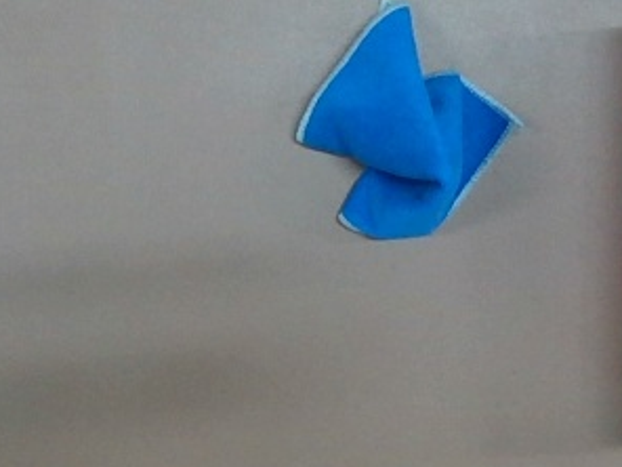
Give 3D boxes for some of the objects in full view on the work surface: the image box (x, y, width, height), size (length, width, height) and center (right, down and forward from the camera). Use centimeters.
blue cloth: [296, 4, 223, 236], [14.6, 13.7, 8.4], [6.5, -7.0, 59.5] cm

